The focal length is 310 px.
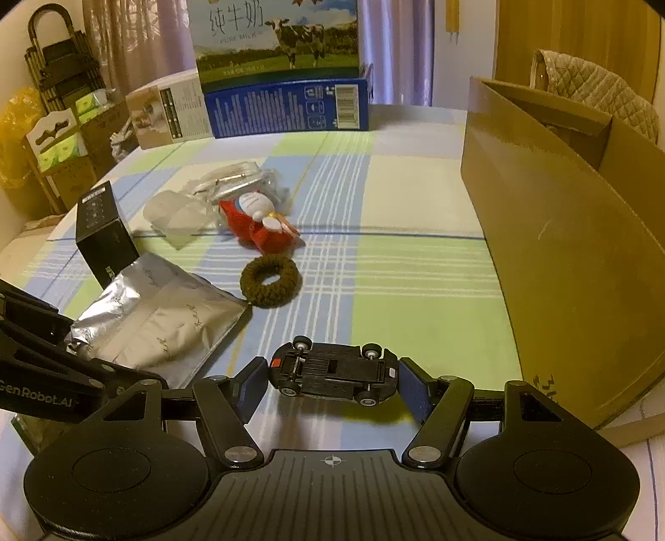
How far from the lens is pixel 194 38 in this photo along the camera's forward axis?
38.2cm

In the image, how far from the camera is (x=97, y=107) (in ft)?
3.24

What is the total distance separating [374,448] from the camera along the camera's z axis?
0.15 meters

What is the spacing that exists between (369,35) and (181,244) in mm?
1330

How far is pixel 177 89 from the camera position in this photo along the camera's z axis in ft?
1.49

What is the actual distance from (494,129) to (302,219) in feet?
0.65

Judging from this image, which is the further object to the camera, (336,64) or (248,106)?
(248,106)

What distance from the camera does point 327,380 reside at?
0.13 meters

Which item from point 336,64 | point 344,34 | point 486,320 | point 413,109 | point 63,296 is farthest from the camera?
point 413,109

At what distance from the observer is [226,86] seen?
1.466 ft

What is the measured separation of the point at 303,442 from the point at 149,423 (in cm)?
11.5

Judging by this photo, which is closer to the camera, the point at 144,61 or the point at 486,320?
the point at 486,320

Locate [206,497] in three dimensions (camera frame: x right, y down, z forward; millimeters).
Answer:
(-22, 40, 42)

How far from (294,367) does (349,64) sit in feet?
1.47

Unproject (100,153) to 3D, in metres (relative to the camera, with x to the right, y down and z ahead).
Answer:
(-0.890, -0.467, 0.914)

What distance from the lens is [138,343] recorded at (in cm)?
15.4

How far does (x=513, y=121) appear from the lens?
17.6 centimetres

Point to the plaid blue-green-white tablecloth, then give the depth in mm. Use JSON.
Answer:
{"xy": [417, 267], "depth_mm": 250}
